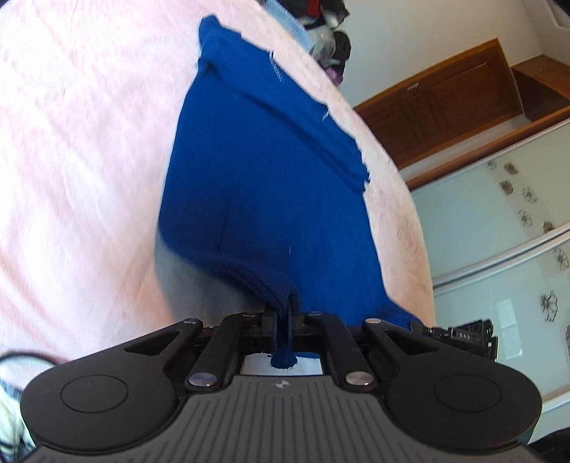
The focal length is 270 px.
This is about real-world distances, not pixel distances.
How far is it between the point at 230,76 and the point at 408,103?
259.3 centimetres

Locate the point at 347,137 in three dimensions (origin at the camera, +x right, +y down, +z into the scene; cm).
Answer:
(15.5, -23.2, 58.3)

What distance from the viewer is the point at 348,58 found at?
1902mm

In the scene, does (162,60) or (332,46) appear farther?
(332,46)

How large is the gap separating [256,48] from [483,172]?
164.7cm

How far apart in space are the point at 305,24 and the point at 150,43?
1889 mm

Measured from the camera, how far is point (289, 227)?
0.962 ft

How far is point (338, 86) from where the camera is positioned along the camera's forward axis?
7.484 feet

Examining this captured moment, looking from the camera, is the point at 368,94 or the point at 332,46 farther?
the point at 368,94

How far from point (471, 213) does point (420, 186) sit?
0.453 m

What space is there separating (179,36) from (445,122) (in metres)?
2.868

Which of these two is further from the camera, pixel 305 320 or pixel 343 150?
pixel 343 150

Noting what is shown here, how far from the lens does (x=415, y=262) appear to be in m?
0.771

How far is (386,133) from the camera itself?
2.528 metres

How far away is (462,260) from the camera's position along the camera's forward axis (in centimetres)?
120.3

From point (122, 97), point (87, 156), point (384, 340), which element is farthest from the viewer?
point (122, 97)

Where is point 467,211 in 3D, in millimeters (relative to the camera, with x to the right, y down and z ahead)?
(1117, -151, 1315)

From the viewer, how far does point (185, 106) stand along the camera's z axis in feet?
0.745

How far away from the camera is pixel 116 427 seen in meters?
0.037

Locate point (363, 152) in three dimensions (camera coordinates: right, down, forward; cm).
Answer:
(23.2, -23.9, 71.2)

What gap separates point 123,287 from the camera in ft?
0.463

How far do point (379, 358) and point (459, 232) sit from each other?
158.6cm

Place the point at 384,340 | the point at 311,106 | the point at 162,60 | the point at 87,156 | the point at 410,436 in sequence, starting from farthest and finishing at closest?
1. the point at 311,106
2. the point at 162,60
3. the point at 87,156
4. the point at 384,340
5. the point at 410,436
